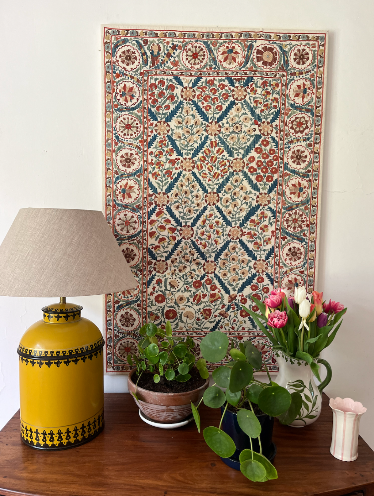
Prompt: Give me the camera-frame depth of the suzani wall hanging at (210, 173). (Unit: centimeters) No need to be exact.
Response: The distance from the camera to the suzani wall hanging at (210, 173) is 123 cm.

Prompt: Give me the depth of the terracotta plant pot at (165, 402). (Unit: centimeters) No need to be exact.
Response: The distance from the camera to the terracotta plant pot at (165, 402) is 103 cm.

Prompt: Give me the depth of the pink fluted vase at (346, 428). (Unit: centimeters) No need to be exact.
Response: The distance from the camera to the pink fluted vase at (346, 428) is 96 cm.

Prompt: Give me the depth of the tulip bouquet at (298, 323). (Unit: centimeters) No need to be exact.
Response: The distance from the camera to the tulip bouquet at (298, 323) is 106 cm.

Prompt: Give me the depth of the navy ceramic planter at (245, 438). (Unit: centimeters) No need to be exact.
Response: The distance from the camera to the navy ceramic planter at (245, 438) is 92 cm.

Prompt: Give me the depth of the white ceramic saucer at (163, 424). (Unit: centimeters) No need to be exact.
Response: The distance from the camera to the white ceramic saucer at (163, 424) is 106 cm.

